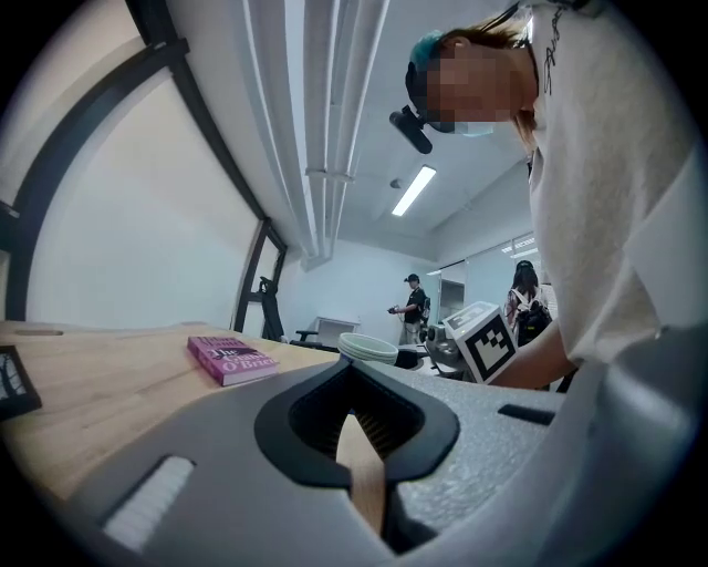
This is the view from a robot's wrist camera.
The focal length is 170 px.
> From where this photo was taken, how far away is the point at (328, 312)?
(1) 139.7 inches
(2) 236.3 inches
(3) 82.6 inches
1
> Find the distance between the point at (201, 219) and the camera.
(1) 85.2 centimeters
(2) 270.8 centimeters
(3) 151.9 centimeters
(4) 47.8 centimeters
1
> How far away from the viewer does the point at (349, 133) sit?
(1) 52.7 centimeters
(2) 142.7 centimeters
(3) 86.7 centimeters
3
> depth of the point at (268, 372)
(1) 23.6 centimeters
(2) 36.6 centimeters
2
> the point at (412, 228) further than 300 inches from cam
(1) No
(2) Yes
1
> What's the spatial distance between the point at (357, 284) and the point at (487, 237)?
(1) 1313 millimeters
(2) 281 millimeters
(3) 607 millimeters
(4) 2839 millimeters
4
